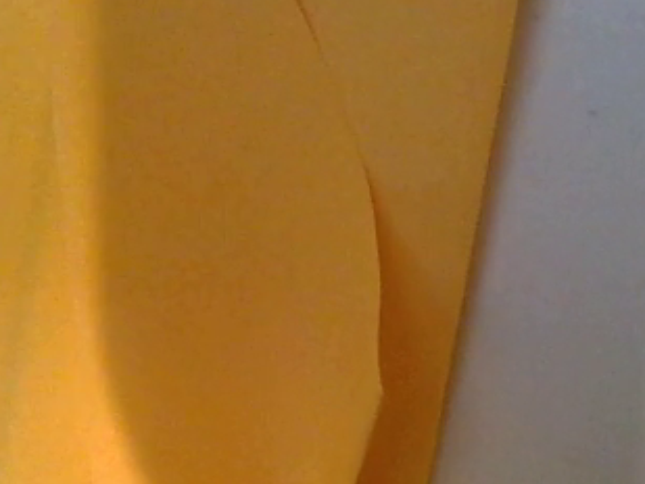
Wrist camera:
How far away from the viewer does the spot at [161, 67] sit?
I'd say 3.9 inches.

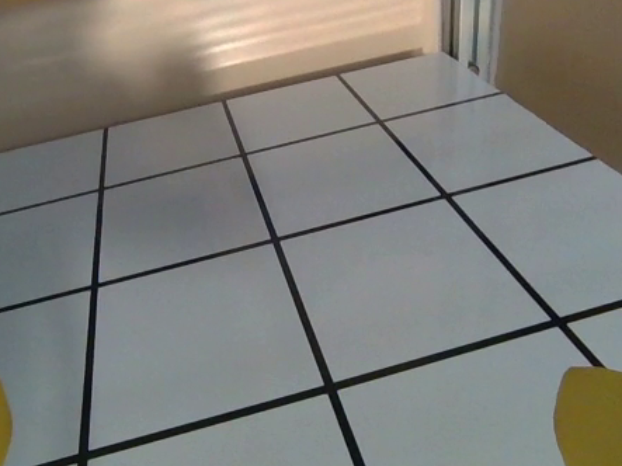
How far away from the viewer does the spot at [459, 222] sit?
I'd say 11.9 inches.

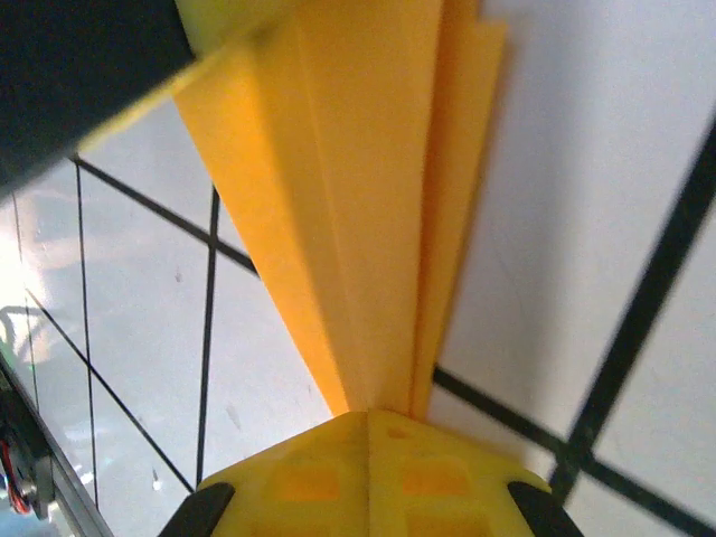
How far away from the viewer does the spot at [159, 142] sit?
I'd say 5.3 inches.

